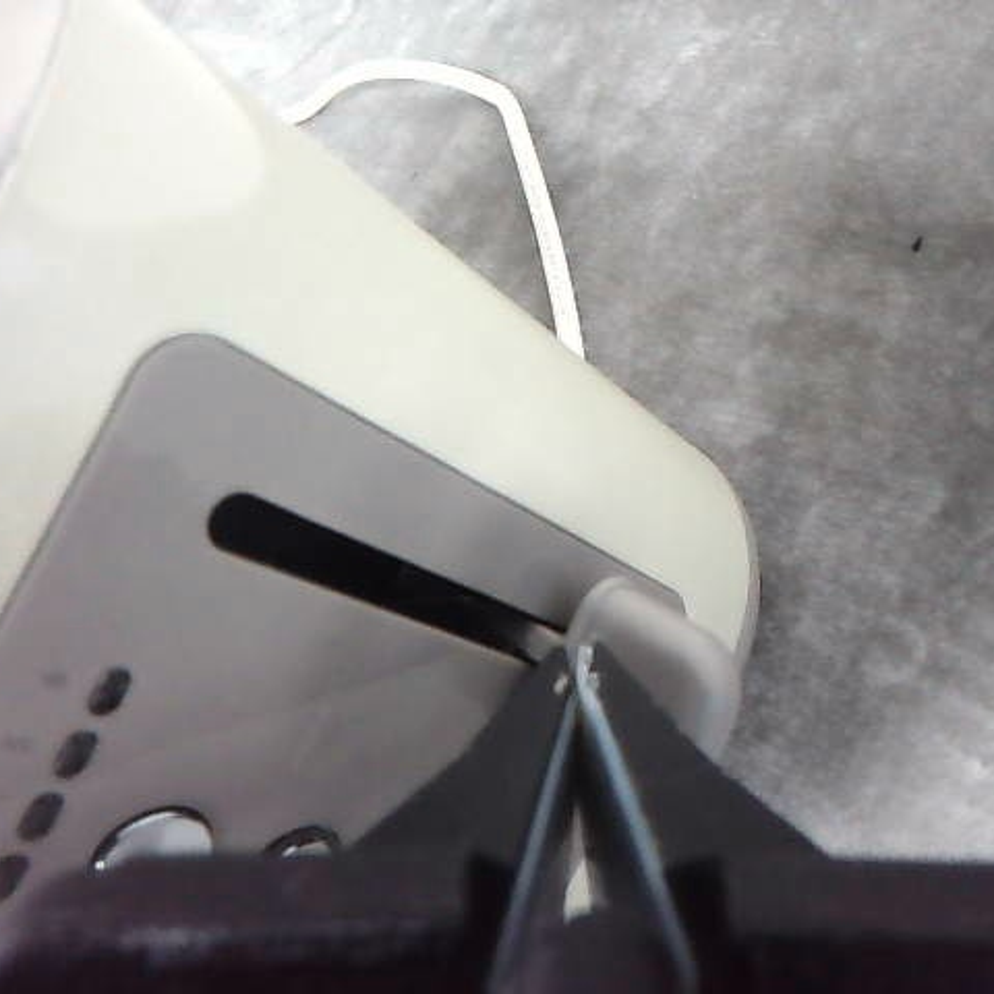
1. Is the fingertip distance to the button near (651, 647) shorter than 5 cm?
Yes
